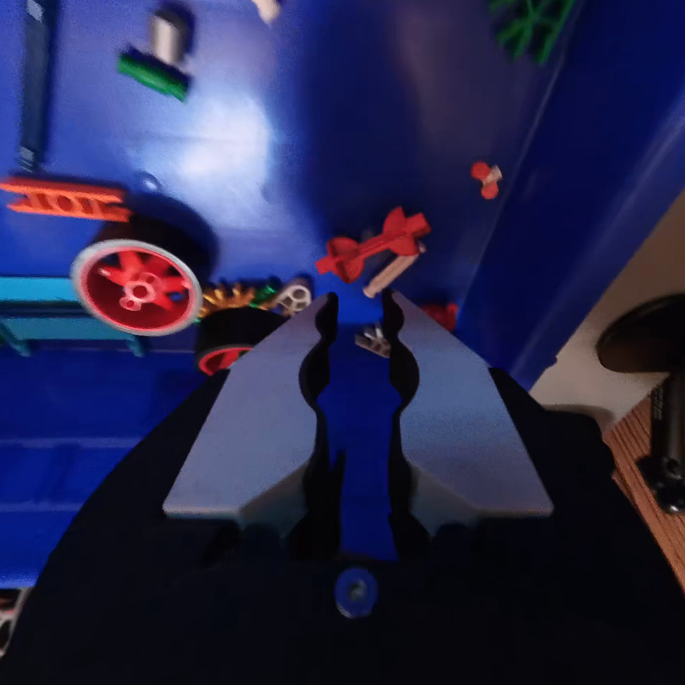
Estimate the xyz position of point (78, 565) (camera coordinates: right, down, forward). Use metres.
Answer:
(-0.039, 0.033, 0.059)

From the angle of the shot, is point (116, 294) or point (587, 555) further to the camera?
point (116, 294)

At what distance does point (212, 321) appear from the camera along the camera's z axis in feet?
0.532

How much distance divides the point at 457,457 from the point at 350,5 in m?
0.117

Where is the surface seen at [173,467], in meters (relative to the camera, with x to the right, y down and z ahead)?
(-0.031, 0.023, 0.072)

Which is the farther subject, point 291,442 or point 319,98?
point 319,98

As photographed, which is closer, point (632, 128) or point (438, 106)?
point (632, 128)

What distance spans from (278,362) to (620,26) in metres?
0.118

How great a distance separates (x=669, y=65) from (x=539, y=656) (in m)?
0.111

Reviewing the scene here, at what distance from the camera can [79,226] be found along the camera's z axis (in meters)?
0.147

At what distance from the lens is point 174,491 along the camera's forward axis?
6.8 cm

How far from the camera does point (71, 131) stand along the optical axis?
0.397 feet

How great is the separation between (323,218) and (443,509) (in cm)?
11.3

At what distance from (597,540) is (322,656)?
45mm

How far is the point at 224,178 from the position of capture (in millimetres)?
132

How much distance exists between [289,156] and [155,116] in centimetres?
4.2

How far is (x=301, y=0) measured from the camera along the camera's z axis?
9.6cm

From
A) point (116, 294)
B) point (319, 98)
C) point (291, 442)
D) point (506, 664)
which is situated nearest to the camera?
point (506, 664)

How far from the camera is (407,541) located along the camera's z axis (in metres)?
0.144

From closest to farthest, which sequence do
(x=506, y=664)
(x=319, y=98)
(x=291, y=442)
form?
(x=506, y=664) → (x=291, y=442) → (x=319, y=98)

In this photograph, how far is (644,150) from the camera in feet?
0.268

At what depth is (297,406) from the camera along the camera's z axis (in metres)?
0.084

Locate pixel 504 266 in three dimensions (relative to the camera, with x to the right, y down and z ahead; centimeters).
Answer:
(6.3, -3.0, 14.2)
